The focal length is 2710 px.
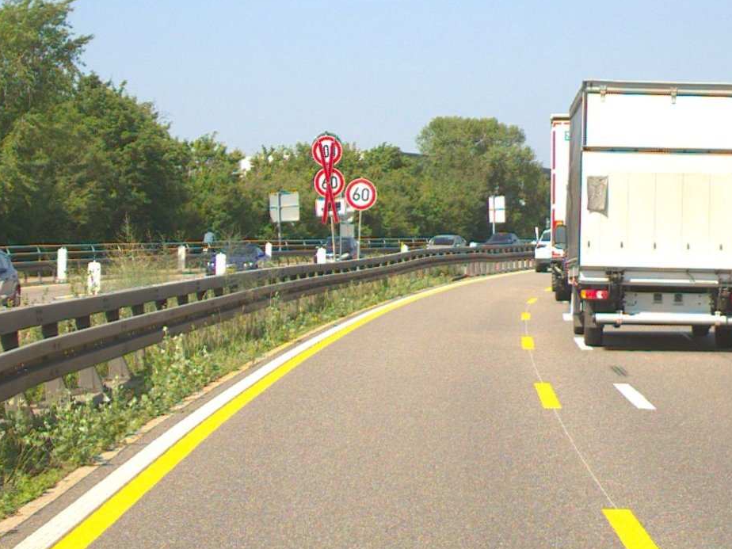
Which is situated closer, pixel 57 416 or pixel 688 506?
pixel 688 506

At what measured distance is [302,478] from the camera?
1622 cm

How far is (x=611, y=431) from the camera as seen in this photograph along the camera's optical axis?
66.4ft

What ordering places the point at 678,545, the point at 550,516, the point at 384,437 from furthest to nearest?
1. the point at 384,437
2. the point at 550,516
3. the point at 678,545

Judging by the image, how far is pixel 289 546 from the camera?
1281 centimetres

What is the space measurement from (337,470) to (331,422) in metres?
3.71

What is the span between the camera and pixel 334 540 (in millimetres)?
13150

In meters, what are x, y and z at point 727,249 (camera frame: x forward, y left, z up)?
(33.08, -4.42, 0.30)

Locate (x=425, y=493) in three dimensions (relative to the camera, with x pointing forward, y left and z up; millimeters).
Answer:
(15527, -340, -1243)

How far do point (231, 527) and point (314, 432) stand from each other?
614 centimetres

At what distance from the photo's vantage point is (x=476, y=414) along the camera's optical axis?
21.7 m

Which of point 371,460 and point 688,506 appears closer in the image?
point 688,506

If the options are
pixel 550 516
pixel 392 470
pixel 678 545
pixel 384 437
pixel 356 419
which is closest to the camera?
pixel 678 545

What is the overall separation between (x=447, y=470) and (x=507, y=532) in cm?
347

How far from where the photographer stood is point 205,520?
13972 millimetres

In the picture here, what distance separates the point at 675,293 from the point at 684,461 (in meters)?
15.9

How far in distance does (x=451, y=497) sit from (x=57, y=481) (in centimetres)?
222

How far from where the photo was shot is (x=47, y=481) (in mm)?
15274

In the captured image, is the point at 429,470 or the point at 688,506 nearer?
the point at 688,506

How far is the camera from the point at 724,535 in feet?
44.1

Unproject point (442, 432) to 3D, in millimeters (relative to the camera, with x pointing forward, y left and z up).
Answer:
(19812, -559, -1141)

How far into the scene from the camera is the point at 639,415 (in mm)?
21842

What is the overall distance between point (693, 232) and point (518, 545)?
20482 millimetres
